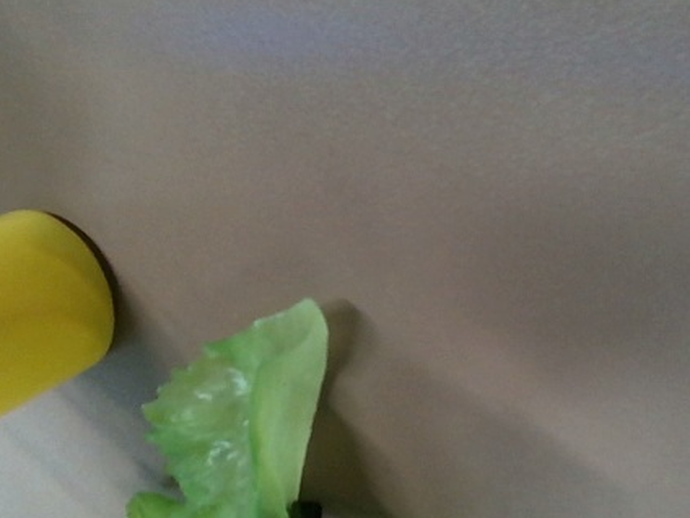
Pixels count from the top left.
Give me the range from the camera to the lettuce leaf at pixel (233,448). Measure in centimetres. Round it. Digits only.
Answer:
15
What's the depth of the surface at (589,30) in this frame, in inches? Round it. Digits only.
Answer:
4
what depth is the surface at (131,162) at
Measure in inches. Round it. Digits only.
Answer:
6
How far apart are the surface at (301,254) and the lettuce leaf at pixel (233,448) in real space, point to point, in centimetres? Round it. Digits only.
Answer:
5
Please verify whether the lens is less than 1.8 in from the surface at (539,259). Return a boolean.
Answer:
False
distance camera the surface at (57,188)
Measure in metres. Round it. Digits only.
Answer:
0.16
